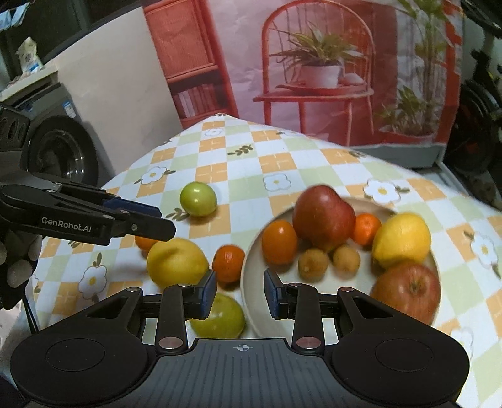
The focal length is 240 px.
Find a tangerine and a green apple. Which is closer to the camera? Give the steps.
Tangerine: at (279, 240), depth ≈ 21.6 cm
Green apple: at (197, 197), depth ≈ 28.9 cm
Compare the depths: 21.6 < 28.9
Closer to the camera: tangerine
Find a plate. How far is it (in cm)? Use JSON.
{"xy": [257, 312], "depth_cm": 19.2}
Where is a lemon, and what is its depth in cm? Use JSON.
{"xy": [403, 238], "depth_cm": 16.9}
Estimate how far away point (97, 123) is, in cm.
103.2
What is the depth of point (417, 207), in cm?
25.0
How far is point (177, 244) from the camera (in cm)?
21.8
